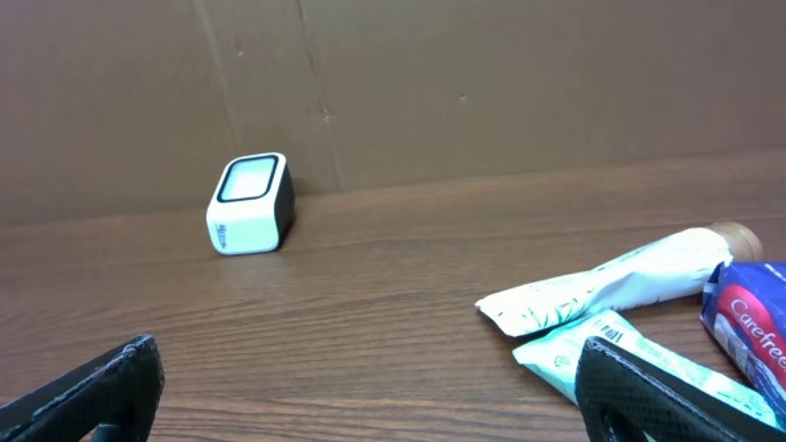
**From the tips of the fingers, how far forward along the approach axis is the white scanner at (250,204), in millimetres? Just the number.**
399

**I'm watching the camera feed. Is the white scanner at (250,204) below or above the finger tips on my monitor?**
above

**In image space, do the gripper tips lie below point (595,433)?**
no

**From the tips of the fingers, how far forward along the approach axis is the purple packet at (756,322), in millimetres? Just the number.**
126

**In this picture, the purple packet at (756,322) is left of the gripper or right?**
right

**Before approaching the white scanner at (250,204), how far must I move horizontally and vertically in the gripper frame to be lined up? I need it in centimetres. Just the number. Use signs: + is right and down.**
-14.3, 14.7

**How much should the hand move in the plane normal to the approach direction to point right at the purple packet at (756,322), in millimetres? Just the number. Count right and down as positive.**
226, 95

